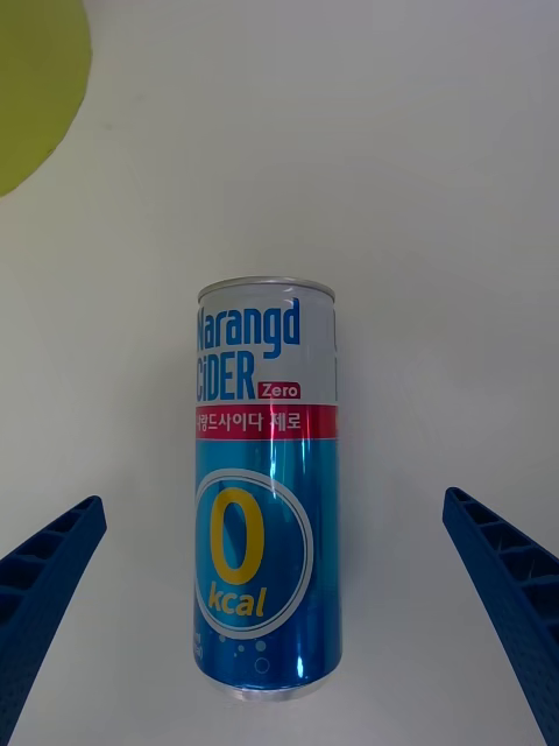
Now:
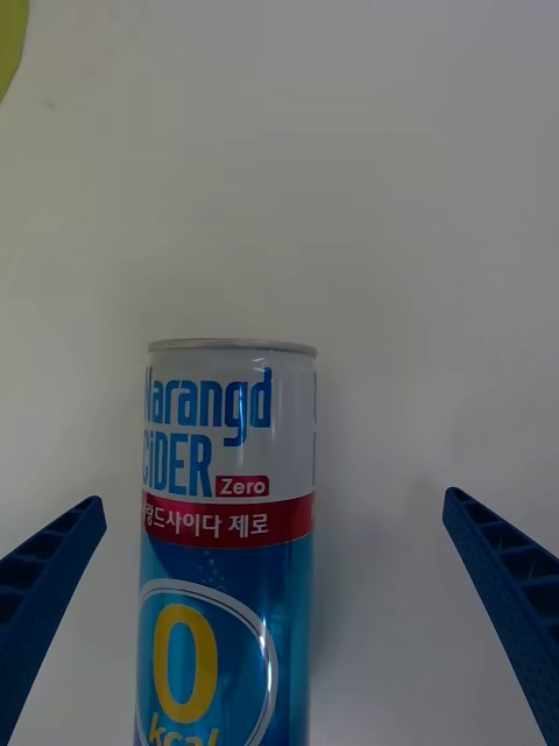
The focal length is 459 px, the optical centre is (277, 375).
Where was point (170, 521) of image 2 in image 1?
[222, 422]
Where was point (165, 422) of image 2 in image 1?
[216, 345]
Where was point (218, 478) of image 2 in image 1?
[260, 384]
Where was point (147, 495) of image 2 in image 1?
[201, 409]
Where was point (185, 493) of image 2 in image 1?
[234, 398]
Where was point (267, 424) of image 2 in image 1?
[297, 342]
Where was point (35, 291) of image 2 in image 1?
[97, 275]
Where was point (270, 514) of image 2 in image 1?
[302, 414]
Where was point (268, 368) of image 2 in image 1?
[296, 298]
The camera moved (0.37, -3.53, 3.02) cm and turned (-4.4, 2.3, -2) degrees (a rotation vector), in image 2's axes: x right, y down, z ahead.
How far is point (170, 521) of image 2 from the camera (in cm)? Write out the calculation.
In image 1: (222, 422)
Lens distortion: small
With the camera's turn undone = (222, 422) rotated by (4.4, -2.3, 2) degrees = (203, 384)
Shift in y = 384 - 521 = -137 px
Pixels from centre = 384 - 375 = 9 px
Depth = (focal length * move down - pixels from centre * move ahead) / shift = (459 * (-3.53) - 9 * 3.02) / (-137) = (-1620.27 - 27.18) / (-137) = -1647.45 / (-137) = 12.0 cm
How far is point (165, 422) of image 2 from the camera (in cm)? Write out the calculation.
In image 1: (216, 345)
Lens distortion: small
With the camera's turn undone = (216, 345) rotated by (4.4, -2.3, 2) degrees = (198, 307)
Shift in y = 307 - 422 = -115 px
Pixels from centre = 307 - 375 = -68 px
Depth = (focal length * move down - pixels from centre * move ahead) / shift = (459 * (-3.53) - (-68) * 3.02) / (-115) = (-1620.27 - (-205.36)) / (-115) = -1414.91 / (-115) = 12.3 cm
